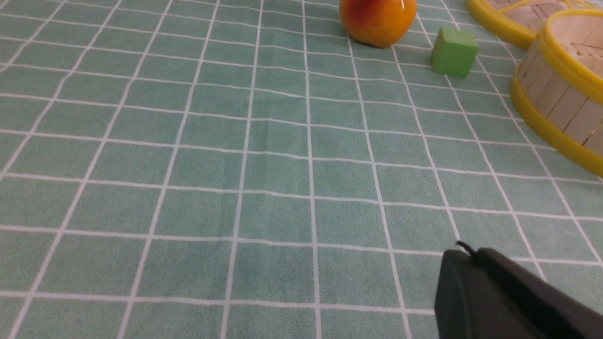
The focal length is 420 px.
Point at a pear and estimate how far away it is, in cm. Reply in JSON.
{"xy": [377, 20], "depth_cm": 42.9}
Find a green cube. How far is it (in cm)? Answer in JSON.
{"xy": [455, 51], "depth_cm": 43.7}
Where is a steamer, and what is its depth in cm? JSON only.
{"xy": [560, 89], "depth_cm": 36.7}
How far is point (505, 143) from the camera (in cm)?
38.0
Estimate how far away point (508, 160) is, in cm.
36.3
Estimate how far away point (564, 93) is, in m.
0.363
